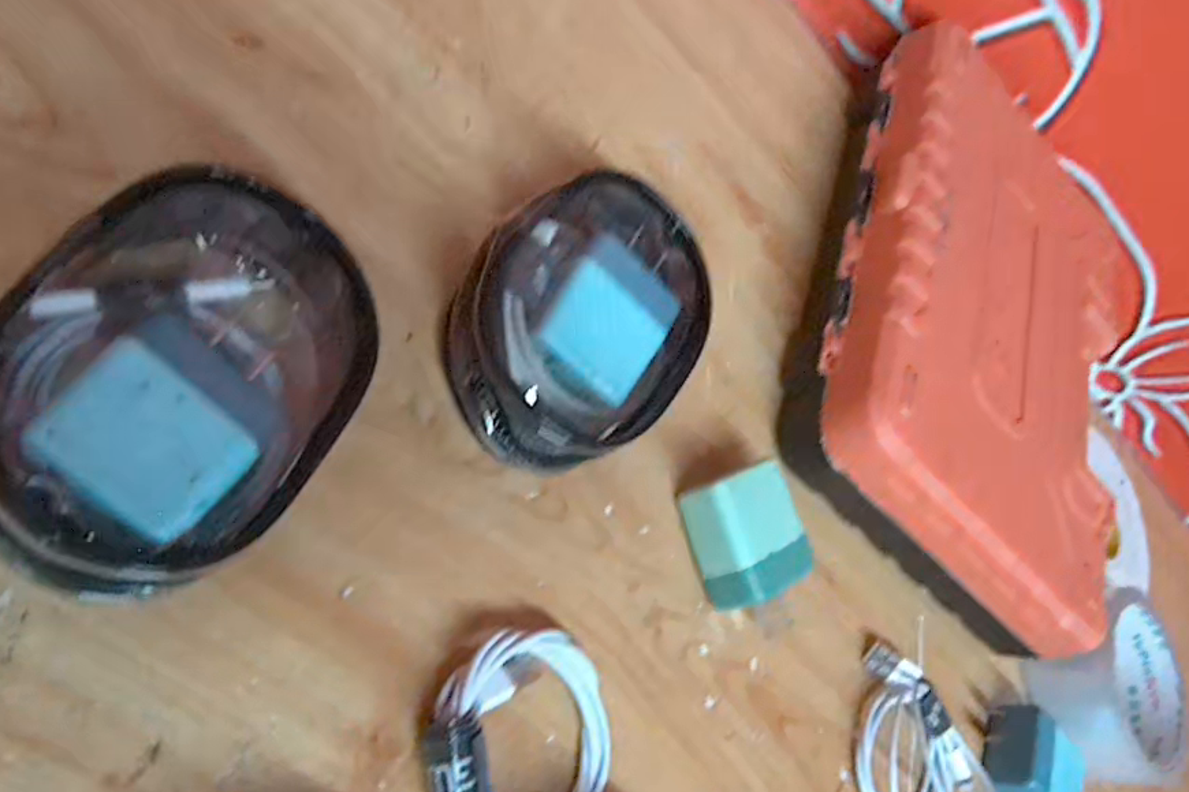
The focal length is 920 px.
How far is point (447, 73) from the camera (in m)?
0.337
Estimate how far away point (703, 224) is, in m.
0.405
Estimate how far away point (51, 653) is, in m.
0.215
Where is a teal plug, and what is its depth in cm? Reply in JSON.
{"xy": [742, 526], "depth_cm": 33.7}
